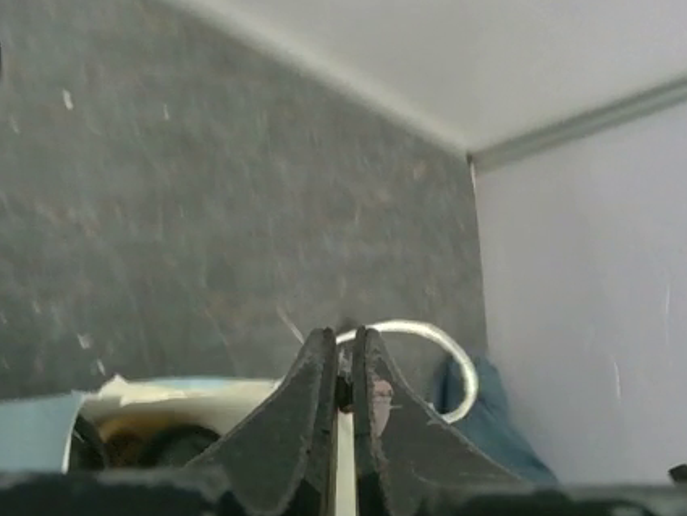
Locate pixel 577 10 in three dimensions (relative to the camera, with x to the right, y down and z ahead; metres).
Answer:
(0.267, -0.281, 0.786)

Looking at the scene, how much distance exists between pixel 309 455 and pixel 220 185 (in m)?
0.632

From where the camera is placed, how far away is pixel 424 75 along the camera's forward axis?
897 mm

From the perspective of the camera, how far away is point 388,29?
0.807 meters

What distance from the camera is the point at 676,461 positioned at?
0.830 metres

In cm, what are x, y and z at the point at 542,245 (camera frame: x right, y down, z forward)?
(28.9, -1.9, 101.2)

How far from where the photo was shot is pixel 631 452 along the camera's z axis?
868 mm

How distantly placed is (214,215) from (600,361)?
55.2 cm

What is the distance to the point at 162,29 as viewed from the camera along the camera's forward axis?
26.98 inches

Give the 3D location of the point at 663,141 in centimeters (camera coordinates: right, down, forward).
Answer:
(42.7, -15.5, 92.2)

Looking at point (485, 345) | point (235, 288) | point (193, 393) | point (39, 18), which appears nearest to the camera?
point (193, 393)

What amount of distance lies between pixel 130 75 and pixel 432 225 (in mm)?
464

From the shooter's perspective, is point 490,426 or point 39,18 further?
point 490,426

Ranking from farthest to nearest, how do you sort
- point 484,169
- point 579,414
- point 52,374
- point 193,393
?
1. point 484,169
2. point 579,414
3. point 52,374
4. point 193,393

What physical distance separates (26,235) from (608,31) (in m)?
0.676

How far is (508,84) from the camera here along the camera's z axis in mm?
927

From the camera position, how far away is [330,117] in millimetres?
847

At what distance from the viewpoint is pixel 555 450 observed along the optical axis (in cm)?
93.6

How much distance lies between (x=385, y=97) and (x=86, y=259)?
19.29 inches

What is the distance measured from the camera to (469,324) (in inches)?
38.39

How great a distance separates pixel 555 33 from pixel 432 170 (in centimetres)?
25.4

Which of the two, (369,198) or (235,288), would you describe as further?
(369,198)

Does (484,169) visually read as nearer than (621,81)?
No
